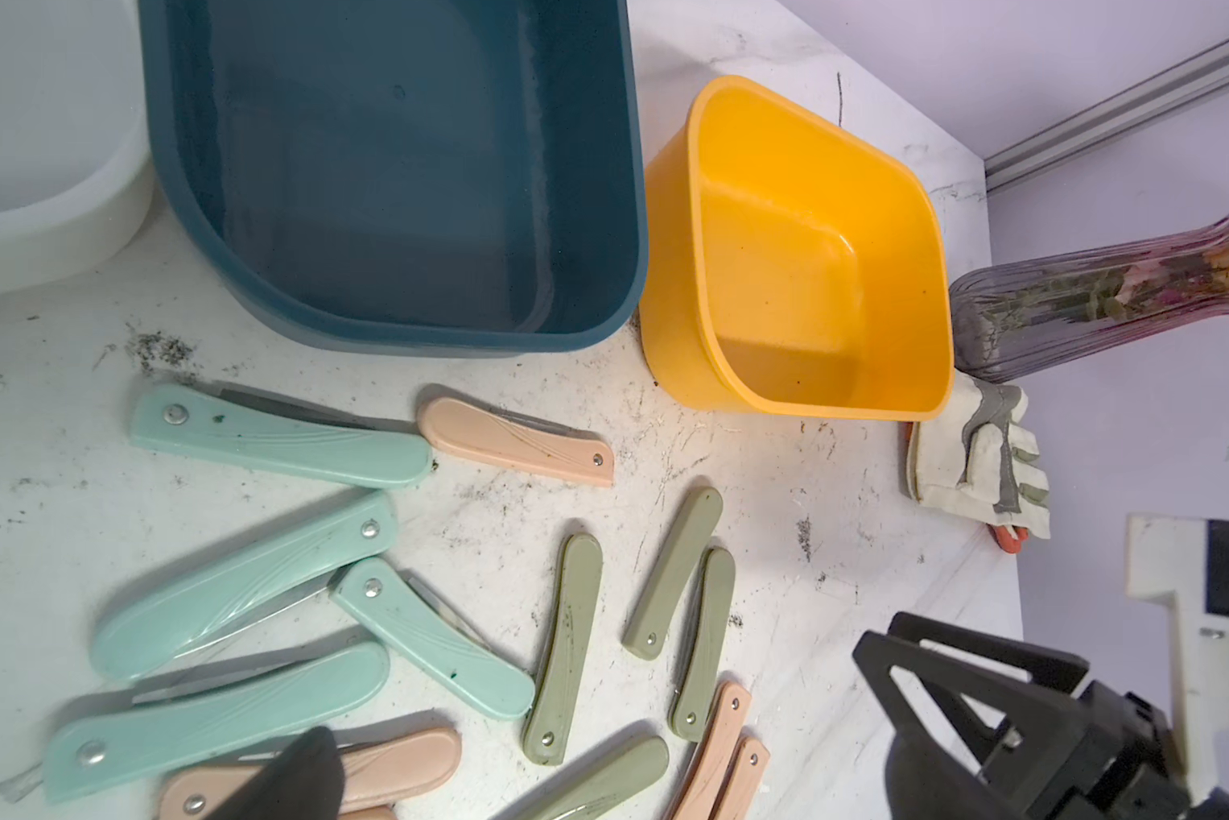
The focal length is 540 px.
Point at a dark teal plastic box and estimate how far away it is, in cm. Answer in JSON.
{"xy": [394, 127], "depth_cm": 23.9}
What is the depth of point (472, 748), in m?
0.236
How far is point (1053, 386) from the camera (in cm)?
59.7
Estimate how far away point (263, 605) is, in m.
0.195
